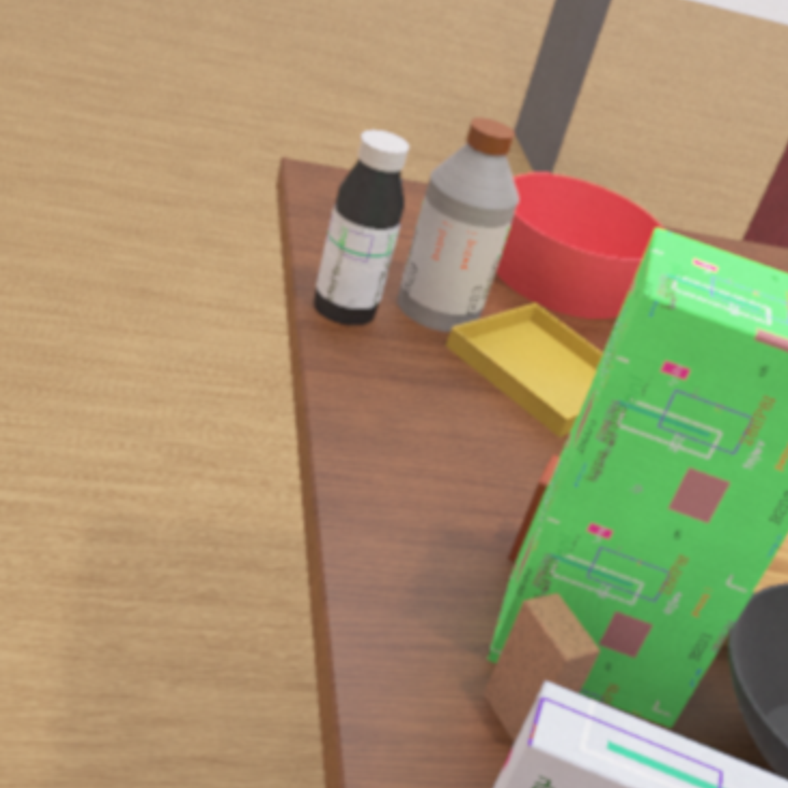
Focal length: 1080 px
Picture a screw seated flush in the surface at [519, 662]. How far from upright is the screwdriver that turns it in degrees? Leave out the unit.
90
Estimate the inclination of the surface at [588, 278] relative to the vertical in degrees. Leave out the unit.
7
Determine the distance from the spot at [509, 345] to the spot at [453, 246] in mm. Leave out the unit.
87
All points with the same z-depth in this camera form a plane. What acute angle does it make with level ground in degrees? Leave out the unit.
56
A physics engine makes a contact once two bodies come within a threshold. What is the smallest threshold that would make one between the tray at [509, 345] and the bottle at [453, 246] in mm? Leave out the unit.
9
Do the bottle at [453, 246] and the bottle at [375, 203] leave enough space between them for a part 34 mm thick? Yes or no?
No.
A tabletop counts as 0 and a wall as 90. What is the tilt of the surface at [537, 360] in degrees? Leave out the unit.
0
